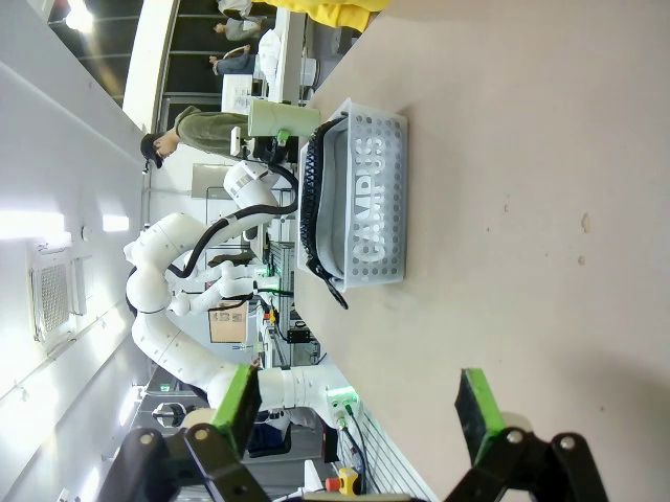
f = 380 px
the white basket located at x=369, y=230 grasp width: 8.3 cm
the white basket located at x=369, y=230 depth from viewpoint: 42.6 cm
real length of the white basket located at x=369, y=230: 19.9 cm
